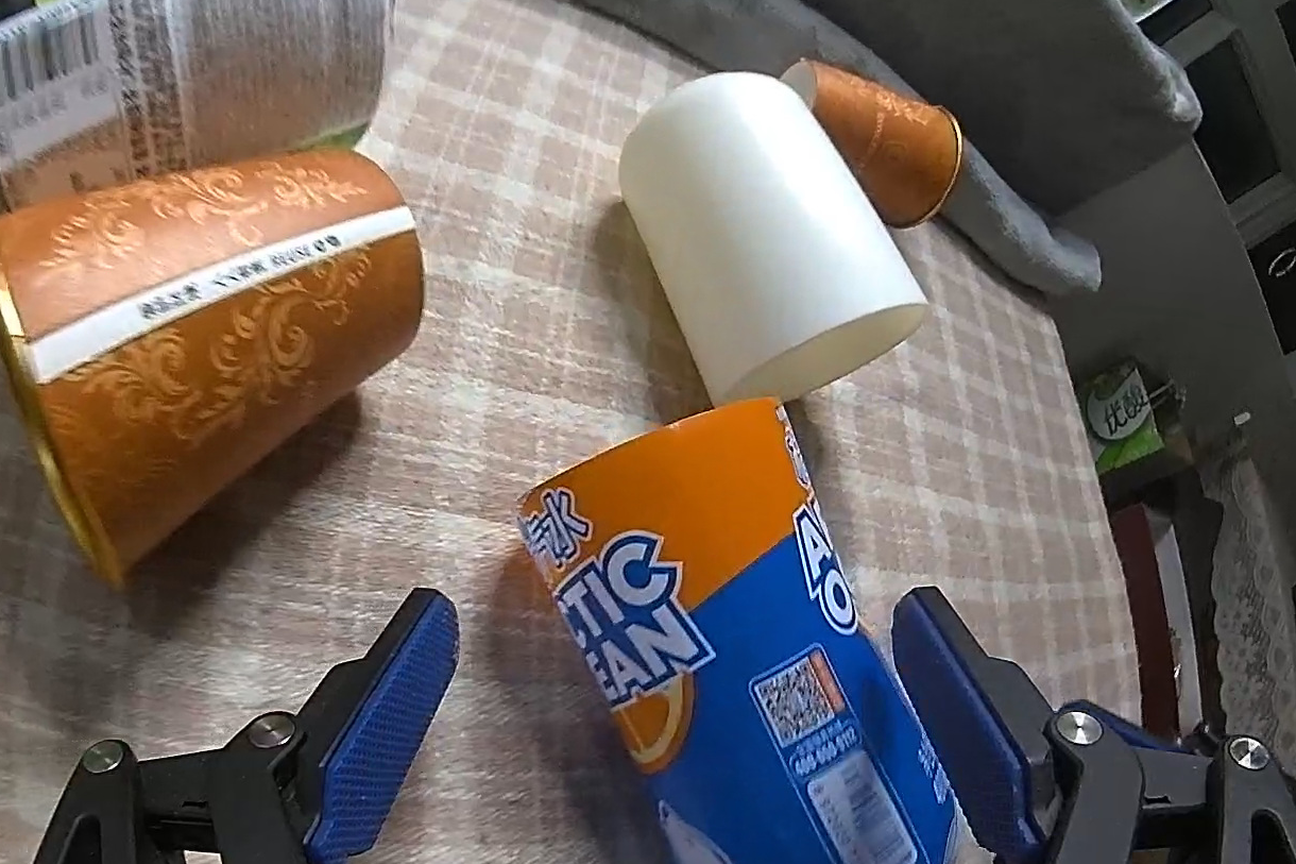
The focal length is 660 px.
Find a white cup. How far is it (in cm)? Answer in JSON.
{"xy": [766, 235], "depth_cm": 16.8}
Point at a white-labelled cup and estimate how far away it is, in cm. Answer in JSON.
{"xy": [192, 54], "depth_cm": 8.4}
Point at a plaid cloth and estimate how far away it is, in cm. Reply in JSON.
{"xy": [500, 139], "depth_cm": 20.8}
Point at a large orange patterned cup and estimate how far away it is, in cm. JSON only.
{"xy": [203, 341], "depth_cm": 7.9}
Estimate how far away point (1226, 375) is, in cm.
65.2
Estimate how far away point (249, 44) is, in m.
0.09
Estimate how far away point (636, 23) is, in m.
0.28
